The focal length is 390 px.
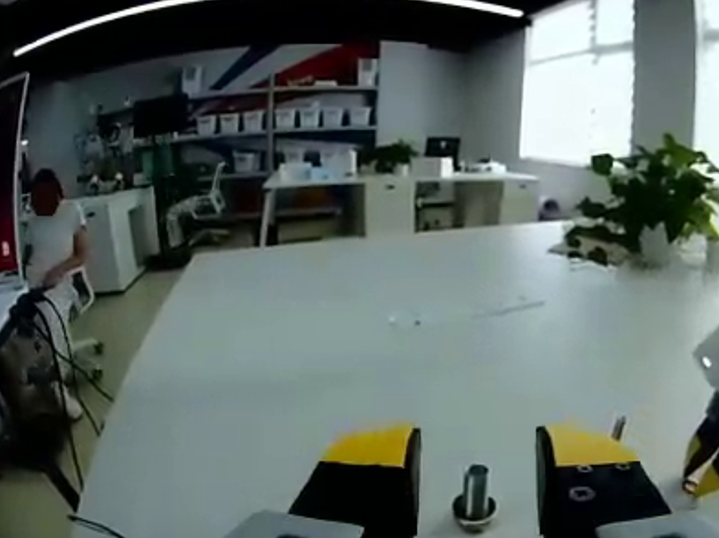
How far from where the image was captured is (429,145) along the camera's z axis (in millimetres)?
4083

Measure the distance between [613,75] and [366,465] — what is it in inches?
161.82

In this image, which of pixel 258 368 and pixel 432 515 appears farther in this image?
pixel 258 368

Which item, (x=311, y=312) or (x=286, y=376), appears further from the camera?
(x=311, y=312)

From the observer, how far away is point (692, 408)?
0.320 m

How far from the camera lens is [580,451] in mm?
80

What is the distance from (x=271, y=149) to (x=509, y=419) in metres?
6.119

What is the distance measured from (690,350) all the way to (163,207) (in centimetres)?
514.8

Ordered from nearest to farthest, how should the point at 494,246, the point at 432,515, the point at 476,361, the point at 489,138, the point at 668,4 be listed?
the point at 432,515 < the point at 476,361 < the point at 494,246 < the point at 668,4 < the point at 489,138

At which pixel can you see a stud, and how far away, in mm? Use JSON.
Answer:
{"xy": [474, 496], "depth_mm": 256}

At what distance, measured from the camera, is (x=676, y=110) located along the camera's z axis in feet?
6.821

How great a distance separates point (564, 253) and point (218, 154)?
6.030m

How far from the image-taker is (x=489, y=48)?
16.879ft

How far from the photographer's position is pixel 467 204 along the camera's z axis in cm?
417.2

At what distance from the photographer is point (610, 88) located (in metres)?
2.906

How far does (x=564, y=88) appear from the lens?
142.75 inches

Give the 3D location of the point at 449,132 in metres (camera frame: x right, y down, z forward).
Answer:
(1.479, -2.374, 6.305)

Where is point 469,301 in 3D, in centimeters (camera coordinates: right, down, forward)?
(20.8, 6.2, 71.5)
